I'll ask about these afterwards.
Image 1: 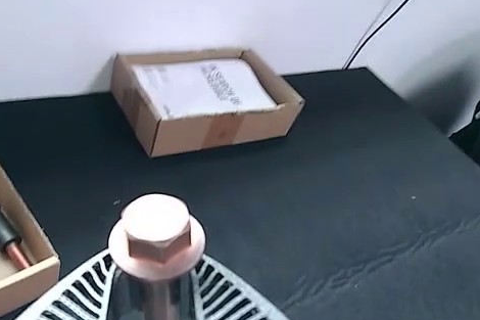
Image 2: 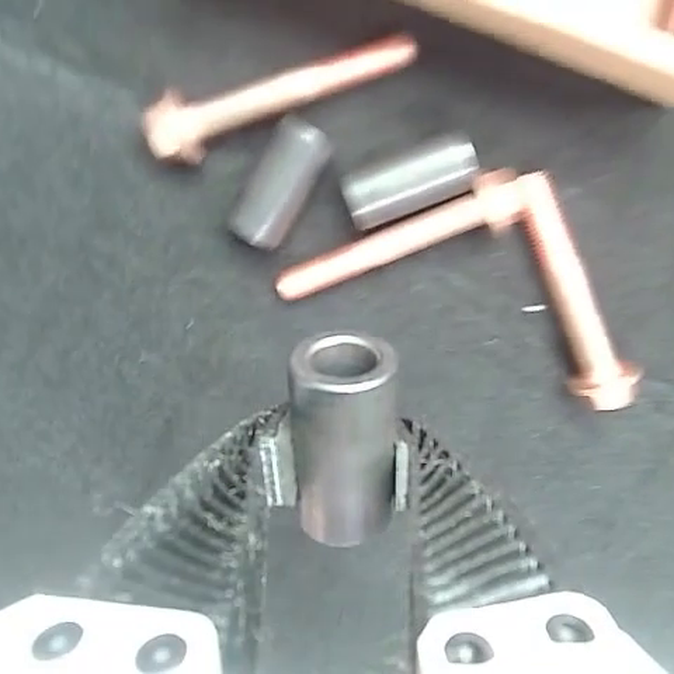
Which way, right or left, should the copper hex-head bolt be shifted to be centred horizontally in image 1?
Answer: right
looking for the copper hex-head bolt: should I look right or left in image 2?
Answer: right
